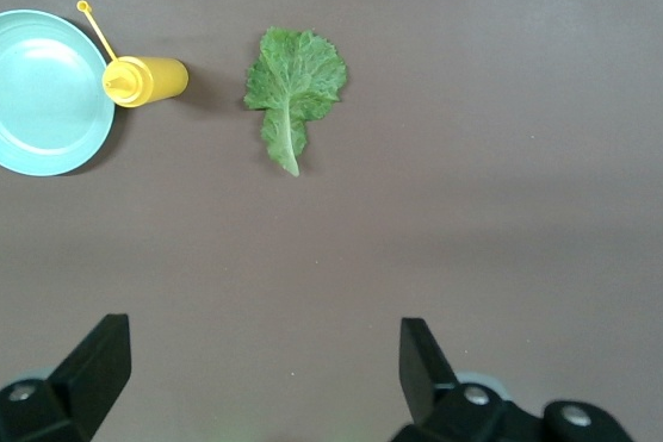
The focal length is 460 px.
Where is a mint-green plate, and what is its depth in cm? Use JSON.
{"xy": [29, 94], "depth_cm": 57.0}
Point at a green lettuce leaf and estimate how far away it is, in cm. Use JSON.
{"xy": [295, 87], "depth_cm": 55.0}
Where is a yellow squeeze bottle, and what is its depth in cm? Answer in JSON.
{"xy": [147, 79], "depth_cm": 42.9}
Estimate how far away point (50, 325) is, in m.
0.636
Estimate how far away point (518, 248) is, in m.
0.597
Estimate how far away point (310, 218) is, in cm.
59.7
